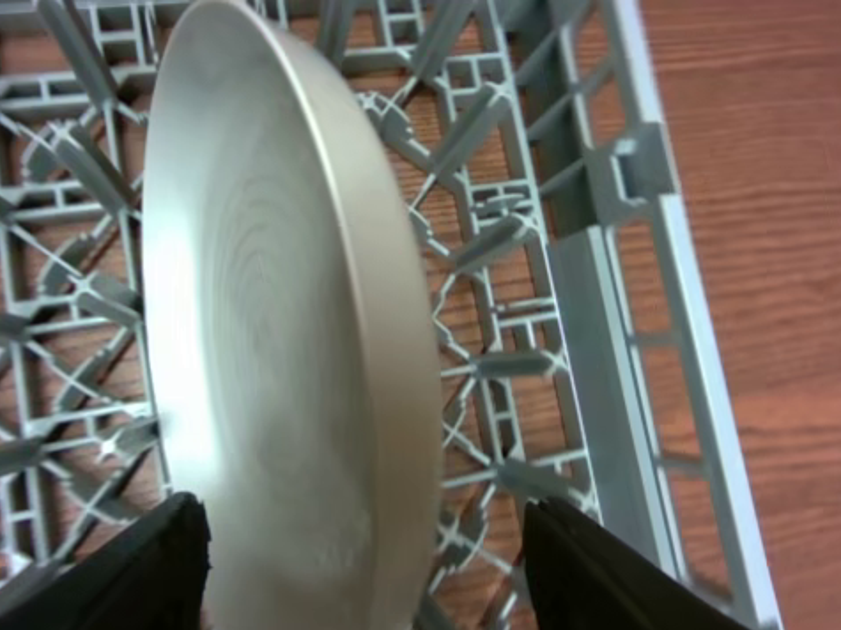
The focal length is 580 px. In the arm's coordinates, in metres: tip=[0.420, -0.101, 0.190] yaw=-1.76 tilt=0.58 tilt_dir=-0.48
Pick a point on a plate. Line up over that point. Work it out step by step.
Plate: at (296, 386)
Going straight down, the gripper lands at: (363, 526)
Error right in the picture ≈ -0.008 m
Error up in the picture ≈ 0.024 m
Picture right, in the arm's axes = (cos(yaw), sin(yaw)) = (cos(-1.76), sin(-1.76)) = (-0.188, -0.982)
Picture up, in the arm's axes = (-sin(yaw), cos(yaw)) = (0.982, -0.188)
Move = error right * picture right + error up * picture up = -0.008 * (-0.188, -0.982) + 0.024 * (0.982, -0.188) = (0.025, 0.003) m
Target = tip + move = (0.420, -0.101) + (0.025, 0.003) = (0.445, -0.098) m
Length of the move = sqrt(0.025^2 + 0.003^2) = 0.025 m
Lined up already (within 0.02 m)? 0.025 >= 0.02, so no
